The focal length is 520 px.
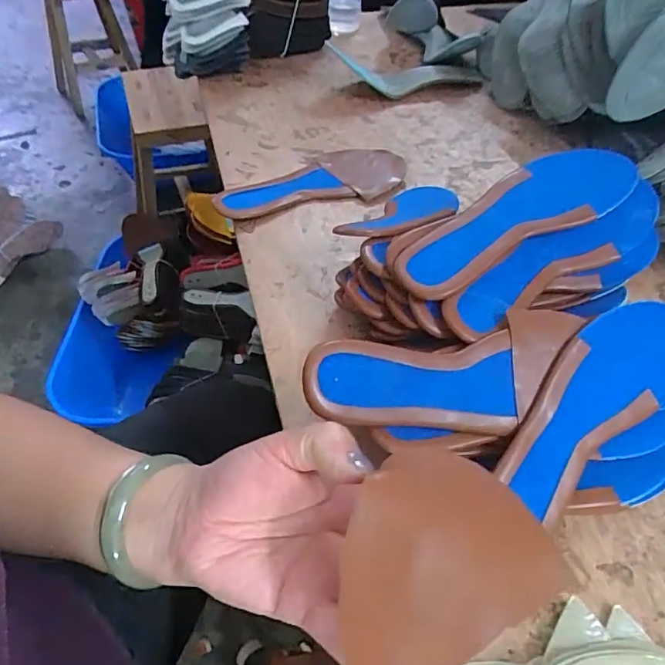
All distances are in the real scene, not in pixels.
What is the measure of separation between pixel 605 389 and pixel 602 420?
0.073 ft

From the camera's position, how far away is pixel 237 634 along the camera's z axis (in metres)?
0.909

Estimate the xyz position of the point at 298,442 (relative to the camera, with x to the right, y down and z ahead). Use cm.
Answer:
(-1.6, 5.2, 24.7)

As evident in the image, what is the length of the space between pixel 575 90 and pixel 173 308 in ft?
3.032

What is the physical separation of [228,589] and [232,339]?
3.049 ft

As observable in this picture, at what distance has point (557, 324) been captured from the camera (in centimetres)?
37.2

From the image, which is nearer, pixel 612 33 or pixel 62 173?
pixel 612 33

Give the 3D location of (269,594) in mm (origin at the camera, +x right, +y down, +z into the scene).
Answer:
(-29, 121, 240)

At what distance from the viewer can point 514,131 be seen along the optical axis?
2.227ft

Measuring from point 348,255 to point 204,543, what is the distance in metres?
0.335

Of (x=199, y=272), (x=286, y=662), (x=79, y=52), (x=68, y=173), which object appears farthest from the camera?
(x=79, y=52)

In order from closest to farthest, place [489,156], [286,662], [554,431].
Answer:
[554,431], [489,156], [286,662]

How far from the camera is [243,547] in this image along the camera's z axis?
0.814 feet

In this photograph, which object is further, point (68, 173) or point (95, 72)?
point (95, 72)

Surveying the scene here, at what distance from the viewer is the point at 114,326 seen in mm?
1228

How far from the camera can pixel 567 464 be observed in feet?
1.142

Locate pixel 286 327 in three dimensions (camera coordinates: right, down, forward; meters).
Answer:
(-0.040, -0.004, 0.454)

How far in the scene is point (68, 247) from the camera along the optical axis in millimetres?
1600

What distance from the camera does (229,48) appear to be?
750mm

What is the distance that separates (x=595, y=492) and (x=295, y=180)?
427 millimetres

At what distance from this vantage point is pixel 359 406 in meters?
0.321

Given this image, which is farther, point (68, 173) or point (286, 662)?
point (68, 173)

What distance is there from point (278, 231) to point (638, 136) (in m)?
0.466
